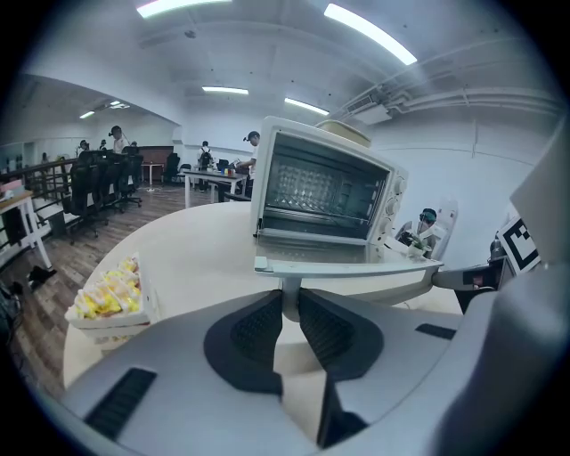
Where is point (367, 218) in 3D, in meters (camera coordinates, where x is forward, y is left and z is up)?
(0.376, -0.249, 0.020)

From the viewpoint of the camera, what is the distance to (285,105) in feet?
11.059

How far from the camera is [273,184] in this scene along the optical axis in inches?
19.93

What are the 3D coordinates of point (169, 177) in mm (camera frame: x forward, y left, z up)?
(3627, 4033, 1639)

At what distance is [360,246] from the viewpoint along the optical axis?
0.372m

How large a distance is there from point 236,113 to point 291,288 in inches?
195.10

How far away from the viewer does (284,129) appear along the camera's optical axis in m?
0.230

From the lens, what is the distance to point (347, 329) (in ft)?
0.191

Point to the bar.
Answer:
(356,268)

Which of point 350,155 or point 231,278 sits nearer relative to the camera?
point 231,278

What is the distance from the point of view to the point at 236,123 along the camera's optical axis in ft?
11.219

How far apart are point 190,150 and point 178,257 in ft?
16.912

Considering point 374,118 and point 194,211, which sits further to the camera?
point 374,118

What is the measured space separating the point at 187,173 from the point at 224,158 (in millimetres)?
2761

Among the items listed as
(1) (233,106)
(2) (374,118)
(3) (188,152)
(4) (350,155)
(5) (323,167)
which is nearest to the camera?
(4) (350,155)

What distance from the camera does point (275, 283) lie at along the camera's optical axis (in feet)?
0.683

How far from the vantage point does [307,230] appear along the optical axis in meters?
0.356

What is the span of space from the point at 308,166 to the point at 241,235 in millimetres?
362
